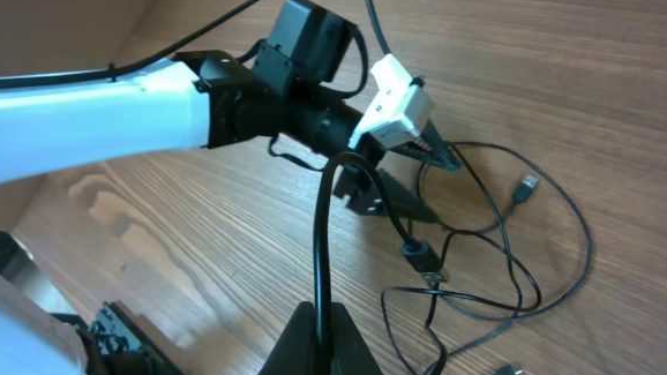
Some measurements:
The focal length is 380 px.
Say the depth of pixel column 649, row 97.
It's 0.39 metres away.
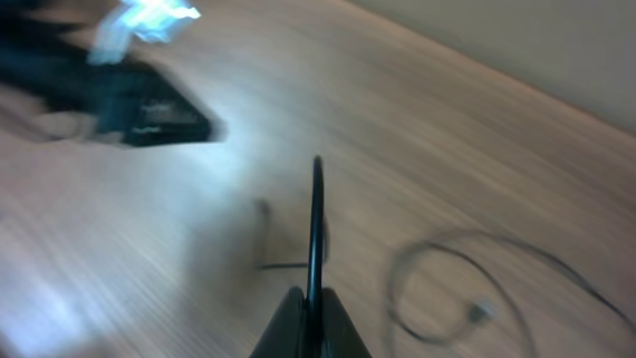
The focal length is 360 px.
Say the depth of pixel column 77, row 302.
It's 0.47 metres away.
